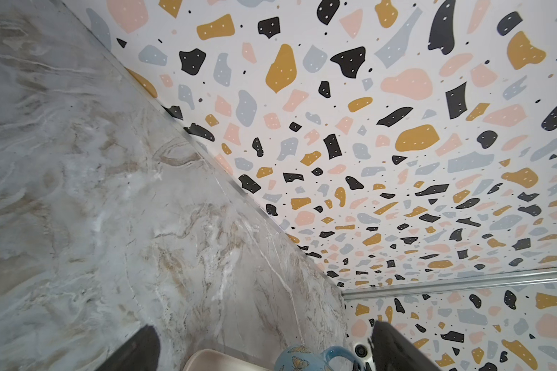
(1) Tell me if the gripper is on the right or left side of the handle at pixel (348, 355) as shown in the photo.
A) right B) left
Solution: B
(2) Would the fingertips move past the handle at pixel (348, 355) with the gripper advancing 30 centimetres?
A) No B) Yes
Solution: B
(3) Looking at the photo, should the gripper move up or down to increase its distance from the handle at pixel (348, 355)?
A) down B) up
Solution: B
